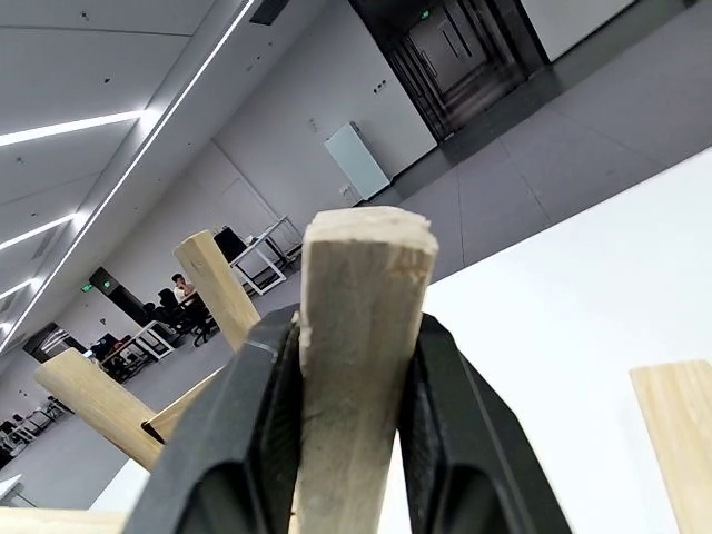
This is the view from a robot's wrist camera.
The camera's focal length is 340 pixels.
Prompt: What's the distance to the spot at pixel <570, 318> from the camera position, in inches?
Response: 10.8 inches

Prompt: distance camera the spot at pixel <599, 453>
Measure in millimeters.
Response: 185 millimeters

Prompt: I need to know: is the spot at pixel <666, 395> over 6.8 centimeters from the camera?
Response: yep

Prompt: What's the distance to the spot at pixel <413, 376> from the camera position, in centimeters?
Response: 6.9 centimeters

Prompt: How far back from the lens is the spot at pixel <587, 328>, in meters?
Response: 0.256 meters

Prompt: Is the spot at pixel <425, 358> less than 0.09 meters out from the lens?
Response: yep

